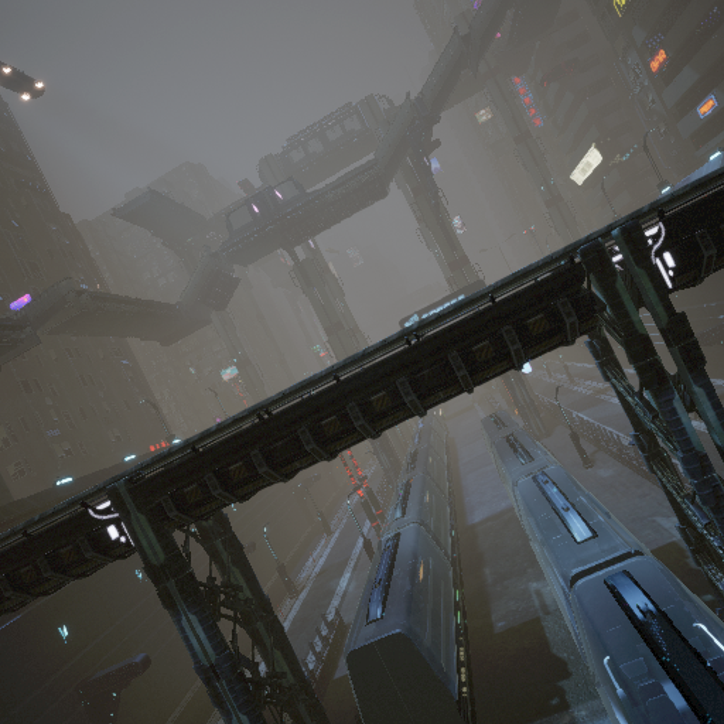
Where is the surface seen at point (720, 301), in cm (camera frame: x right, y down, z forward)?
(2343, -388, 2820)

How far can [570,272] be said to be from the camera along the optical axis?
9627 mm

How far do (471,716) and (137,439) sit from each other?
45.0 m

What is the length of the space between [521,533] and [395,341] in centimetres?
2063

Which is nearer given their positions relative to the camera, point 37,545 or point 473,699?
point 37,545

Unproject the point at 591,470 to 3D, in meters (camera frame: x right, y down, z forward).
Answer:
(14.85, 7.01, 27.99)

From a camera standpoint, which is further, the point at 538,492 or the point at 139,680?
the point at 139,680

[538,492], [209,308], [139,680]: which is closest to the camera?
[538,492]

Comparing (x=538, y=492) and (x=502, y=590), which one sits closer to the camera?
(x=538, y=492)

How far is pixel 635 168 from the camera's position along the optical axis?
5442cm

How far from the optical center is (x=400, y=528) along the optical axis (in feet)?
68.6

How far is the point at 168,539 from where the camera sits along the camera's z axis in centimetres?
1225

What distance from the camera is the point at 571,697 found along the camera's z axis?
567 inches

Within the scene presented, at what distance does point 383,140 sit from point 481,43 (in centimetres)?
1314

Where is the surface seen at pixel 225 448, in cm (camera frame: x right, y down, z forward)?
(-327, 214, 1116)

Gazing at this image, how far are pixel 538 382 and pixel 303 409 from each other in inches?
2481

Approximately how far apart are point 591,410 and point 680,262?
3447 centimetres

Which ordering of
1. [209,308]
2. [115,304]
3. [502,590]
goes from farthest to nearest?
[209,308] > [115,304] > [502,590]

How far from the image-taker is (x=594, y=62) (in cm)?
5539

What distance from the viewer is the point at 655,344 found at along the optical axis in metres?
39.3

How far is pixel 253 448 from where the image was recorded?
11.7 meters

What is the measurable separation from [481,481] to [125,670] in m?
29.0

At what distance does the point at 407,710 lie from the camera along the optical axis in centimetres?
1263
